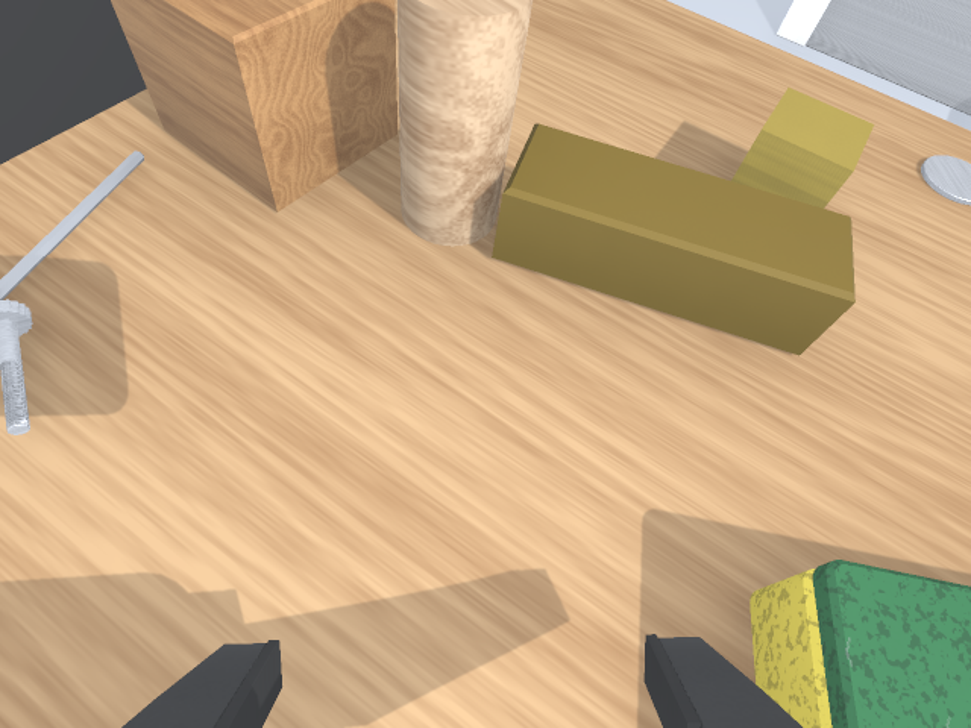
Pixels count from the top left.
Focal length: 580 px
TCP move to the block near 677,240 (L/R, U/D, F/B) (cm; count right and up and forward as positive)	(5.2, 7.4, 5.7)
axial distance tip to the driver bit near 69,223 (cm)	7.1
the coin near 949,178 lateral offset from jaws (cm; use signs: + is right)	17.5
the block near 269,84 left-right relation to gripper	left
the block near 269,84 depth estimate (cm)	14.1
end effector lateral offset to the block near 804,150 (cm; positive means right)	9.7
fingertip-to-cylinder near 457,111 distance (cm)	11.4
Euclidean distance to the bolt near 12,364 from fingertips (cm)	11.8
